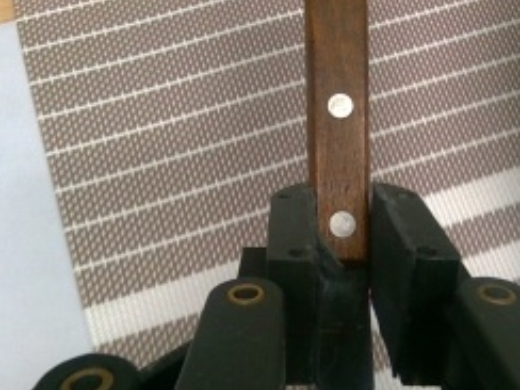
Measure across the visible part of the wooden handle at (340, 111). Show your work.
True span ≈ 1.2 cm
Edges: (307, 112), (367, 111)
Span in pixels = sqrt((367 - 307)^2 + (112 - 111)^2) = 60 px
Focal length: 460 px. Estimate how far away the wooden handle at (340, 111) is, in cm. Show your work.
Distance = focal length * true span / span in pixels = 460 * 1.2 / 60 = 9.2 cm
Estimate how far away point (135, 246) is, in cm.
14.3
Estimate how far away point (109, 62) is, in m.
0.157
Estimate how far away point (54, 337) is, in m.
0.136
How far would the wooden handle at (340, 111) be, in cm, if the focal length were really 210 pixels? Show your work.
Distance = focal length * true span / span in pixels = 210 * 1.2 / 60 = 4.2 cm
